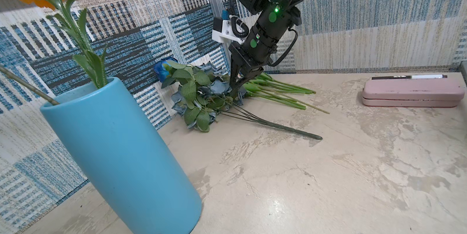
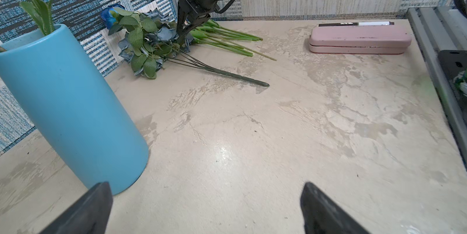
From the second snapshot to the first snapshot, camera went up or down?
Up

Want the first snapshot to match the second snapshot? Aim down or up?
Down

